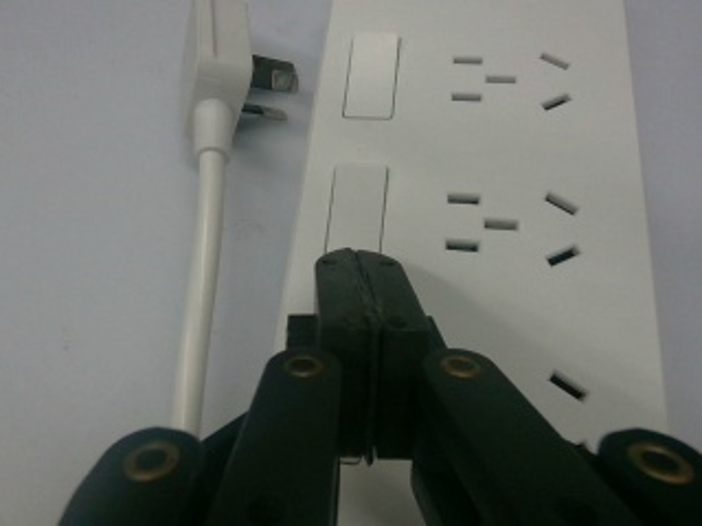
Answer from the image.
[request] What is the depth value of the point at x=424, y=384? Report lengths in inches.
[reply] About 2.8 inches.
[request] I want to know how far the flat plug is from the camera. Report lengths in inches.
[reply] Somewhere near 5.1 inches.
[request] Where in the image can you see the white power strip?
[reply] x=496, y=207
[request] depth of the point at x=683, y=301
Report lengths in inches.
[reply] About 5.4 inches from the camera.
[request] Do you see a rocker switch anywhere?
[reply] Yes.
